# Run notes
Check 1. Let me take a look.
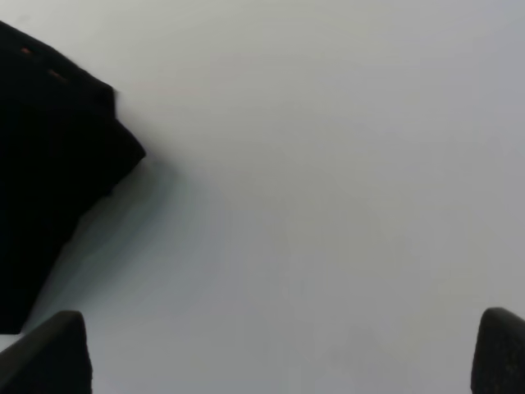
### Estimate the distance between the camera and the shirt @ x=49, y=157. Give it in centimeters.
Roughly 28.3 cm.

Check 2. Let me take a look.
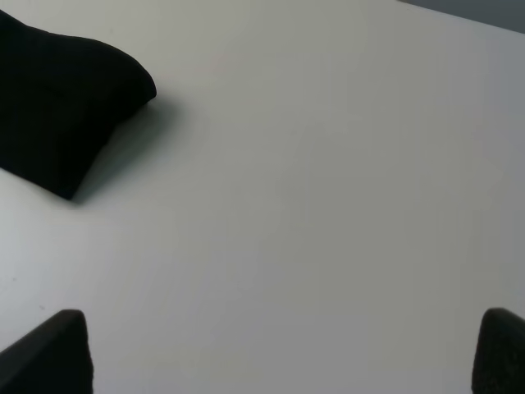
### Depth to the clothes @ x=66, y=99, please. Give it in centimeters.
Roughly 46.2 cm.

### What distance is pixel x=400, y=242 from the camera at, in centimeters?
Roughly 41.6 cm.

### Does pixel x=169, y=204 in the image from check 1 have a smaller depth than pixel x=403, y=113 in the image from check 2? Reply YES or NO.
YES.

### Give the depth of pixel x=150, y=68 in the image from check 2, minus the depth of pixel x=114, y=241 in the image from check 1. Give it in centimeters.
20.1 cm.

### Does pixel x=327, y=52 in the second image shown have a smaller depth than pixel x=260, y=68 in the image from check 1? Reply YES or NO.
NO.

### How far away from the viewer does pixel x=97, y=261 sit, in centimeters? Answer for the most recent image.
Roughly 41.2 cm.

